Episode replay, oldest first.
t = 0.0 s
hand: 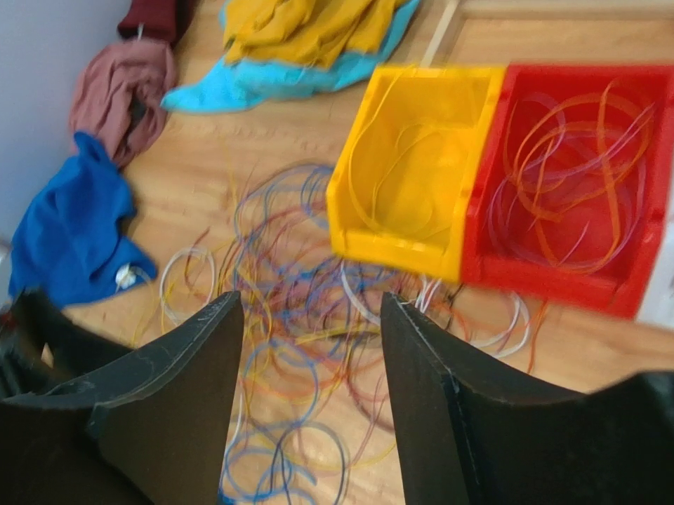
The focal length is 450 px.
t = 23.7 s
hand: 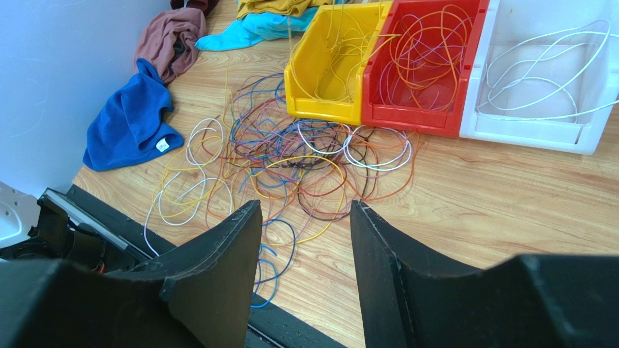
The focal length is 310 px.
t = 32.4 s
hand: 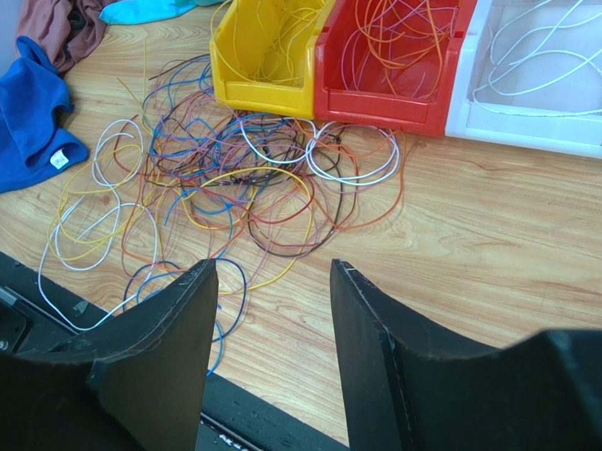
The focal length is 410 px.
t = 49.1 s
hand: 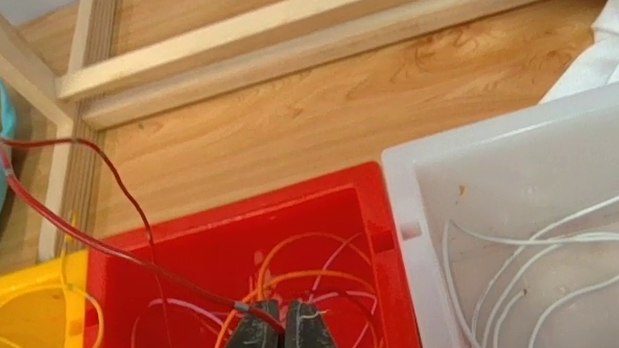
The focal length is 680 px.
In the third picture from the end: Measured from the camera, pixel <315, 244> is 15.7 inches away.
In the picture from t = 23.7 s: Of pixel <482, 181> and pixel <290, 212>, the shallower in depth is pixel <482, 181>.
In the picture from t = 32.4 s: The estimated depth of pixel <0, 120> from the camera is 23.0 inches.
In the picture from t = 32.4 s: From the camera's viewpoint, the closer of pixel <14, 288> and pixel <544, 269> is pixel <544, 269>.
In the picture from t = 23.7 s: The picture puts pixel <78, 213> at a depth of 24.7 inches.
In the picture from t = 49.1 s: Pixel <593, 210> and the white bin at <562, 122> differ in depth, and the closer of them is the white bin at <562, 122>.
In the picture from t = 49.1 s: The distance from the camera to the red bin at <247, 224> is 9.9 inches.
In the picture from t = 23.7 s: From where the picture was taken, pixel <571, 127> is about 11.8 inches away.
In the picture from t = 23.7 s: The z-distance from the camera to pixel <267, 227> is 17.2 inches.
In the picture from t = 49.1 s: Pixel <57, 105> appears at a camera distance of 15.2 inches.
